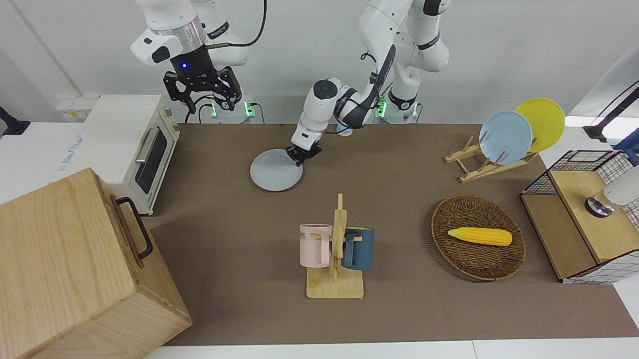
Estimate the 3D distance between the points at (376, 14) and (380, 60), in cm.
11.5
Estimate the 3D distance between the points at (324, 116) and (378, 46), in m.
0.24
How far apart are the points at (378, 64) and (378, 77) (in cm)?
3.3
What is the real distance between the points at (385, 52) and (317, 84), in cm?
20.8
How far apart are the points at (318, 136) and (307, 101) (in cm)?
12.7
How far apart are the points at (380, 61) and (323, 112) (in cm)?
21.6
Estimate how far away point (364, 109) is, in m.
0.89
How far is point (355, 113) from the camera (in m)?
0.89
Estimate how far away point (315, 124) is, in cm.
90.3
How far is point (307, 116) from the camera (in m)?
0.89
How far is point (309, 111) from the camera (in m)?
0.87
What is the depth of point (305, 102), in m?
0.87
